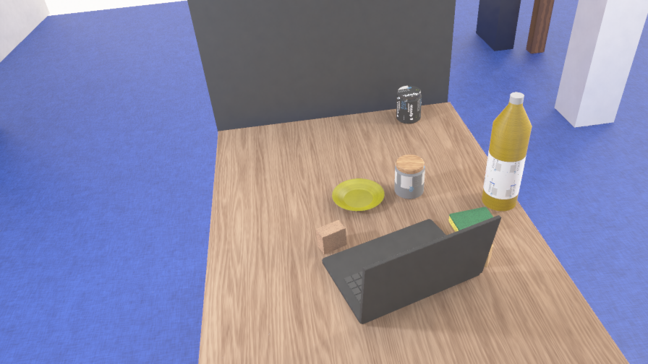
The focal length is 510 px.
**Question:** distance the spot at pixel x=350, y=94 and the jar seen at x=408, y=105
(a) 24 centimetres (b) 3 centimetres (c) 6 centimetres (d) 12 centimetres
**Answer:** a

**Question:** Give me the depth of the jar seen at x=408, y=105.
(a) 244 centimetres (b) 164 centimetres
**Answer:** b

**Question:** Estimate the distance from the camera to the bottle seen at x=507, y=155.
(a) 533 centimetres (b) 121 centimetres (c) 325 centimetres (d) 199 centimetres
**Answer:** b

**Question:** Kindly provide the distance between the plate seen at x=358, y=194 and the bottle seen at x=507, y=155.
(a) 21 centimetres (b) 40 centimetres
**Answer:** b

